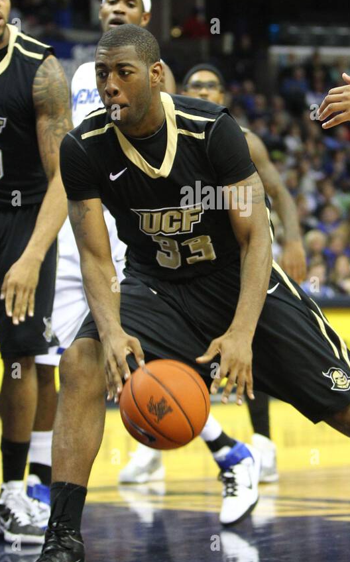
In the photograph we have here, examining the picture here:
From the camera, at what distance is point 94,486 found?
25.2 ft

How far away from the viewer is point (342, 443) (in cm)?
1039

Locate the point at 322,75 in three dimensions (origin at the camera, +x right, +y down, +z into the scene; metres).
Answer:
(2.72, -3.78, 22.98)

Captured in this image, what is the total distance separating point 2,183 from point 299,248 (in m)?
1.94

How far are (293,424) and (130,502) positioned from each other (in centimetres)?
523

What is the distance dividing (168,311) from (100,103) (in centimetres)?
218

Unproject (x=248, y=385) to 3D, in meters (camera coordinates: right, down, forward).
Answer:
(0.27, 0.38, 4.61)

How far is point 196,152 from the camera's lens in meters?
4.79

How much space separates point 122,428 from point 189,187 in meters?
6.89

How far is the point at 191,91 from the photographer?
303 inches

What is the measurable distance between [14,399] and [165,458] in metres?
3.65

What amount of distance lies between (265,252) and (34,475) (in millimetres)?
2133

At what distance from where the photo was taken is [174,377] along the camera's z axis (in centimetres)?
452

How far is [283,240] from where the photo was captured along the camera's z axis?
7284mm

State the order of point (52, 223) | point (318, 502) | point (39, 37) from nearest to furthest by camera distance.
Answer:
point (52, 223) → point (318, 502) → point (39, 37)

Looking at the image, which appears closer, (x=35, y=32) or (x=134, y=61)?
(x=134, y=61)

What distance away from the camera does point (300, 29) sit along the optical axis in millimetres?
24827

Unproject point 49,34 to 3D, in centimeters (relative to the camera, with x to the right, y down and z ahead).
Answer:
(-211, -414, 2102)

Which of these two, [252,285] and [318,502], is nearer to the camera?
[252,285]

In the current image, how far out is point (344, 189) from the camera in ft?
65.5

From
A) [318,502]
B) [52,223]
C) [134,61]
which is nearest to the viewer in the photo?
[134,61]

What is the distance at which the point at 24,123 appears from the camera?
5771 mm
